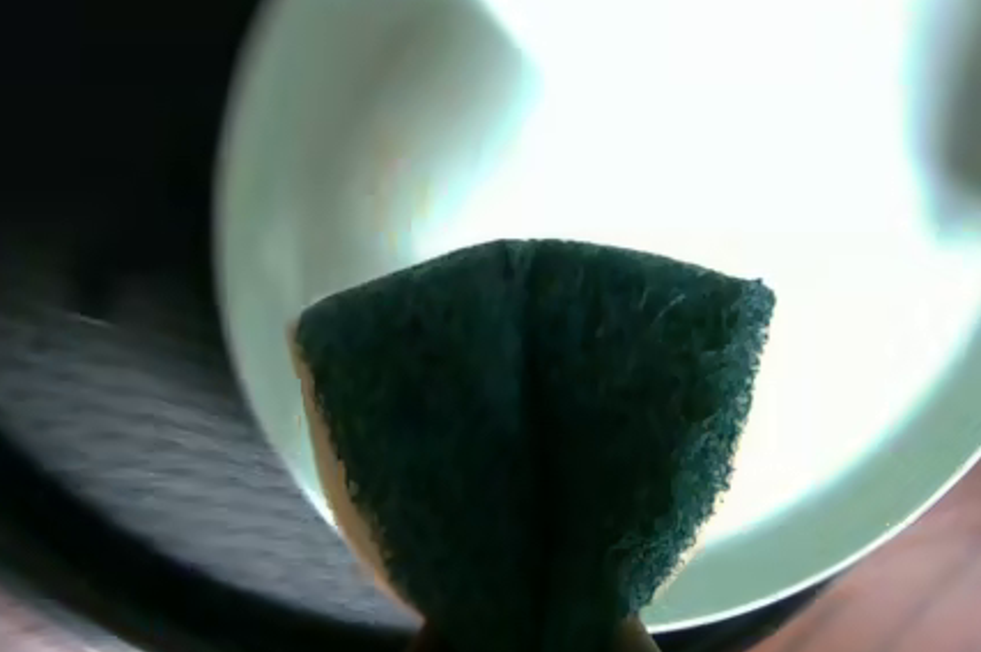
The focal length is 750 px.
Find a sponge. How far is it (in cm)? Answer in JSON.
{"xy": [529, 373], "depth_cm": 7.9}
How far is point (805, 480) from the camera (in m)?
0.202
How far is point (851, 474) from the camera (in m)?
0.201
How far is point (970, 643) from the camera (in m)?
0.347
